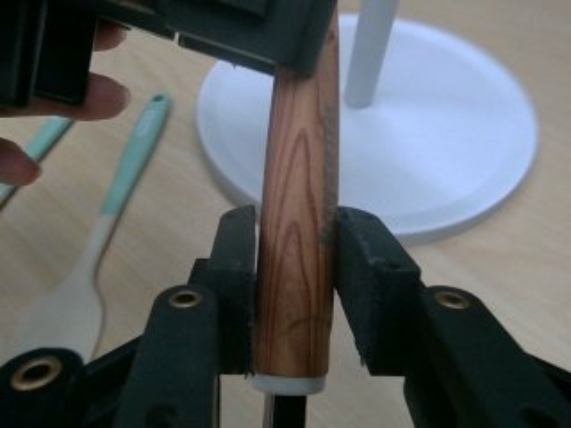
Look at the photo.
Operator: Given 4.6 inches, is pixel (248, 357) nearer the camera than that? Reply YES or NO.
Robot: YES
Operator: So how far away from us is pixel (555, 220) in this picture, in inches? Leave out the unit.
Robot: 8.4
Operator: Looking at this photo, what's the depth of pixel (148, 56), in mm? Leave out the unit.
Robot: 304
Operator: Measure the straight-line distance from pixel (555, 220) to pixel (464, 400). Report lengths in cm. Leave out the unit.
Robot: 20.1
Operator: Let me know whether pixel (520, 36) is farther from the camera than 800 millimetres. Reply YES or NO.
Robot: NO
